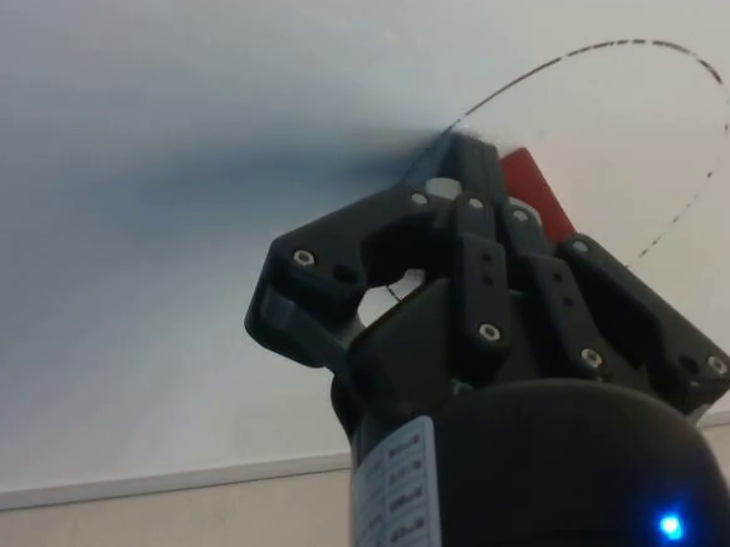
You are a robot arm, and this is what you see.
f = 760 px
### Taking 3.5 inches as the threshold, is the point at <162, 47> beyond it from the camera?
yes

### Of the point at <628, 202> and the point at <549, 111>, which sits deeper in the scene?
the point at <628, 202>

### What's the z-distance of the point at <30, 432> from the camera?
around 13.1 inches

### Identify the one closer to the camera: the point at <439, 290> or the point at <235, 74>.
the point at <439, 290>

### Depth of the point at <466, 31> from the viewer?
around 8.7 inches

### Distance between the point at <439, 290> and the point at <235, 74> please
around 3.9 inches

